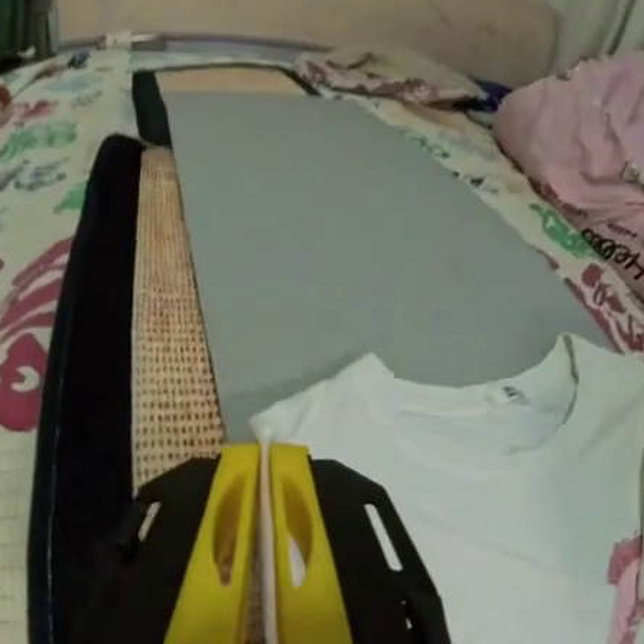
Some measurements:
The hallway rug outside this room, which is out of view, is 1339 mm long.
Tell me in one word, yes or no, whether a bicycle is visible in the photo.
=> No
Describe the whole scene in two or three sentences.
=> A yellow and black gripper holds the edge of a white t-shirt that lies partly over a flat grey board. The board rests on a woven mat with a dark border, on top of a bed-like surface covered with a colourful patterned cloth. A pink fabric bundle with writing on it sits off to the right.
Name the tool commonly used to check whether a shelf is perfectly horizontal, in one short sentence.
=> A spirit level is used to check that a shelf is horizontal.
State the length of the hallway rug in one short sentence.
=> The hallway rug is 1339 mm long.
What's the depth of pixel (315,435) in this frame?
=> 9.2 inches
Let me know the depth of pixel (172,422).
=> 8.8 inches
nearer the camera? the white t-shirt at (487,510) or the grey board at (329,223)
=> the white t-shirt
